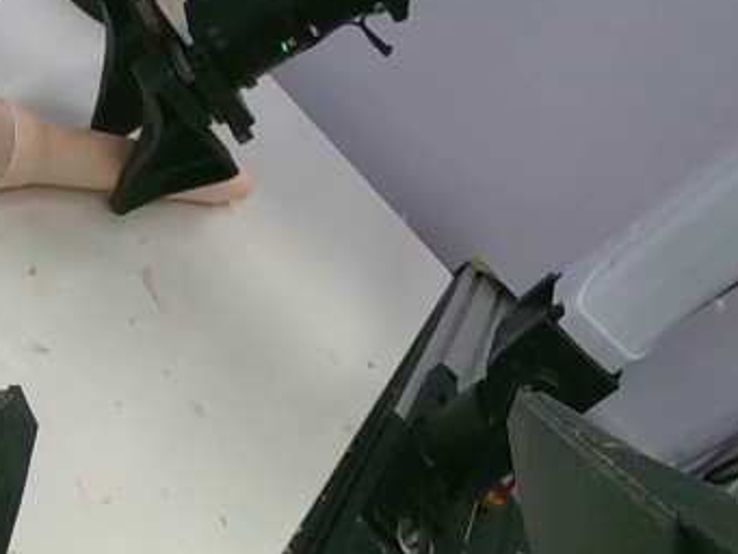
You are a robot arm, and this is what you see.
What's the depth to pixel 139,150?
47.4 centimeters
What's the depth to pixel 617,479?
10.4 centimeters
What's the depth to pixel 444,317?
73.9 centimeters
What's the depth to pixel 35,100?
52.2 centimeters
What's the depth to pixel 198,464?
43.5 centimeters
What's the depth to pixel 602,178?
79.4 centimeters
